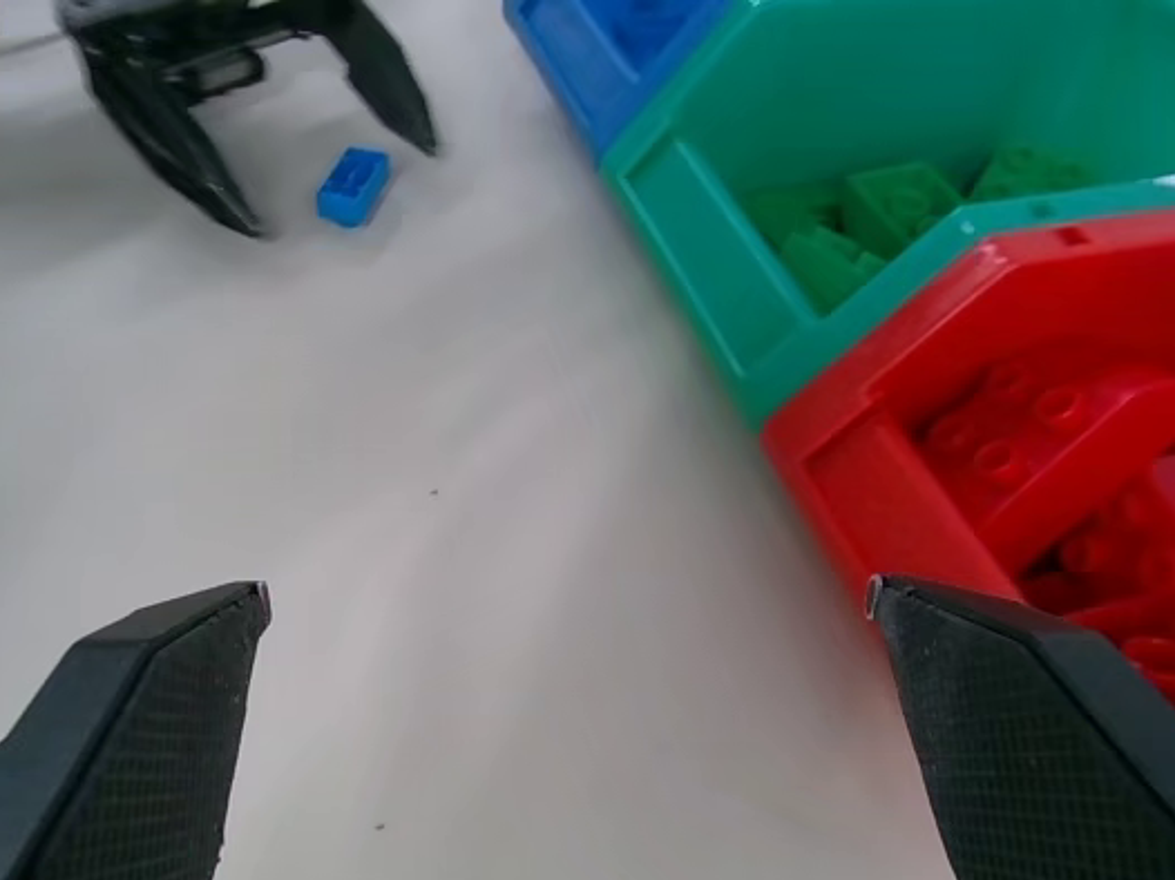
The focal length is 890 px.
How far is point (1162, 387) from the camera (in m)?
0.178
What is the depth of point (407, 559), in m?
0.231
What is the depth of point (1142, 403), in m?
0.179
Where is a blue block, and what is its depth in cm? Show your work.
Pixel: (349, 195)
Endpoints: (331, 174), (379, 198)
Span in the image = √((379 - 331)² + (198 - 174)²) = 54 px
Actual span ≈ 1.8 cm
Depth = focal length · actual span / span in the image = 890 · 1.8 / 54 = 29.7 cm
